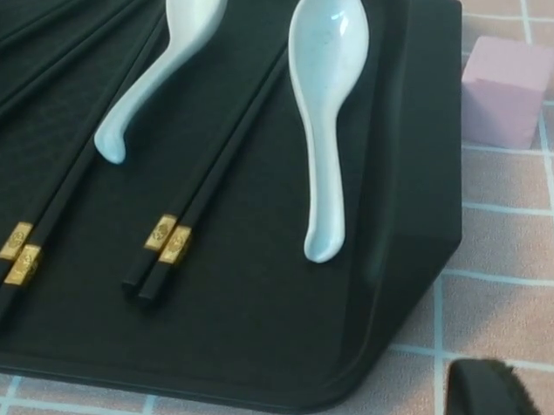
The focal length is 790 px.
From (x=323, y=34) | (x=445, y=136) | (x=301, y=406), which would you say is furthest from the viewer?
(x=323, y=34)

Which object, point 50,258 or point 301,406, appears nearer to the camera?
point 301,406

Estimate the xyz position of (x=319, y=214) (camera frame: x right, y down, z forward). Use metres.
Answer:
(0.018, 0.003, 0.325)

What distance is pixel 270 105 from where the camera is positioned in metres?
0.403

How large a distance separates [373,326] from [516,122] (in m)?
0.154

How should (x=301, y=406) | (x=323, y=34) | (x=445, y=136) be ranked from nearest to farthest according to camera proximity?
(x=301, y=406) → (x=445, y=136) → (x=323, y=34)

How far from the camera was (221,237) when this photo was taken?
33.5 cm

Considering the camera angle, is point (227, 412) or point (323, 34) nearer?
point (227, 412)

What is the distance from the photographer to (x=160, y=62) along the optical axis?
1.326 ft

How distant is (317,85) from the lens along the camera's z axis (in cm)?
38.6

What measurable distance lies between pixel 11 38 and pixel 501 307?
12.07 inches

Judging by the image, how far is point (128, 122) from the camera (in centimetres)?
37.6

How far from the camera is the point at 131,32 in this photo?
45.9 cm

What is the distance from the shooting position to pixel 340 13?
41.1 centimetres

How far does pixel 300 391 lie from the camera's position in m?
0.268

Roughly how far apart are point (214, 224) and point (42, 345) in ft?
0.290

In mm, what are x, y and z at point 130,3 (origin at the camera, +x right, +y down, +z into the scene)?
(-88, -122, 477)

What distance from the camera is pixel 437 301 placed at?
0.315 metres

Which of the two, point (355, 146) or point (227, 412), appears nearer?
point (227, 412)

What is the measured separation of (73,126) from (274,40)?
12.3 centimetres

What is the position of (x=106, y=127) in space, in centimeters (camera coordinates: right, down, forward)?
(-8.0, -3.7, 36.8)

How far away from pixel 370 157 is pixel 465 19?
0.169 m

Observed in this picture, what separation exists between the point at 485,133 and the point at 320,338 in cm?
15.3
